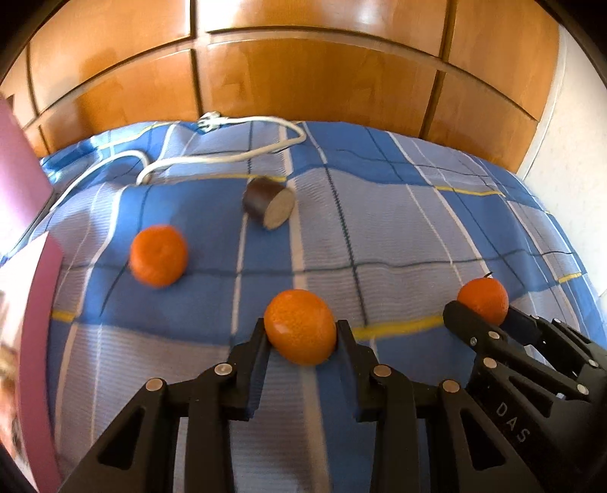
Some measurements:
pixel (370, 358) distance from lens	3.4 in
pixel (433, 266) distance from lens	6.4 in
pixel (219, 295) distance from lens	5.4 in
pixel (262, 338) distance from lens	4.0 in
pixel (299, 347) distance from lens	3.9 in
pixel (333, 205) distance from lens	7.5 in
